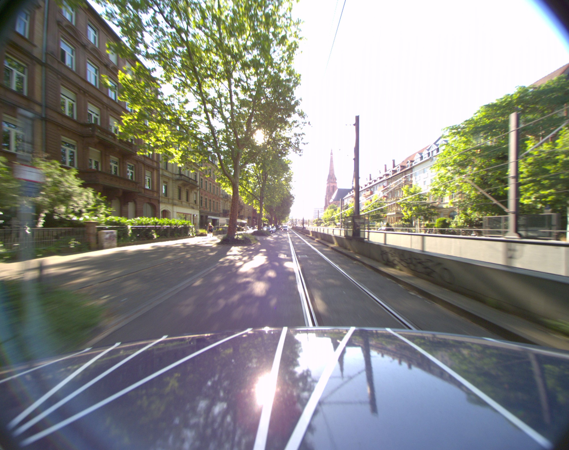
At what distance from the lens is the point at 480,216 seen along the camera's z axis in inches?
982

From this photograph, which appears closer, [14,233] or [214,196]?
[14,233]

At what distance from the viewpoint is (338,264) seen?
28.3ft

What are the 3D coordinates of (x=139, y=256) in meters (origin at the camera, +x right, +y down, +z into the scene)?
(-7.34, 1.44, 10.03)

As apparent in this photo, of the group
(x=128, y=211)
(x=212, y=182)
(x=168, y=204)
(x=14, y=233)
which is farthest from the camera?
(x=212, y=182)

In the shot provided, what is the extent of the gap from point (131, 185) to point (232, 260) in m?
16.4

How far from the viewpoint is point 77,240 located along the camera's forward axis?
9928 mm

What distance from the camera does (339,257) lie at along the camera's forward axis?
10.4 meters

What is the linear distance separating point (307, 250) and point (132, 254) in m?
9.82

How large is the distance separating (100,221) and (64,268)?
537 centimetres

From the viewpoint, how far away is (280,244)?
17810 mm

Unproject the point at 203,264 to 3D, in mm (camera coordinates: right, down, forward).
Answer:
(-3504, 1589, 8542)

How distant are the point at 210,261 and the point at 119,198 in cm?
1657

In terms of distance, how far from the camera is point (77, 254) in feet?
31.8

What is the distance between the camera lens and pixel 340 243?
12.4 metres

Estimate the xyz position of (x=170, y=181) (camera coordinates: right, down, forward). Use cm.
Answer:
(-1616, -644, 2815)

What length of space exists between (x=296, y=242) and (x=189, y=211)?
72.1 ft

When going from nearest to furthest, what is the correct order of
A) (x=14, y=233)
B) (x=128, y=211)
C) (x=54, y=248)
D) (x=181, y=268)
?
(x=14, y=233), (x=181, y=268), (x=54, y=248), (x=128, y=211)

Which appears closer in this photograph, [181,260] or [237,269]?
[237,269]

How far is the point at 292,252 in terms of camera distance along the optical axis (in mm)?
12590

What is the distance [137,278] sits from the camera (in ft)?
20.2

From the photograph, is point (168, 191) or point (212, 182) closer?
point (168, 191)

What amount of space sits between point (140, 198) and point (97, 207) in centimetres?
1006
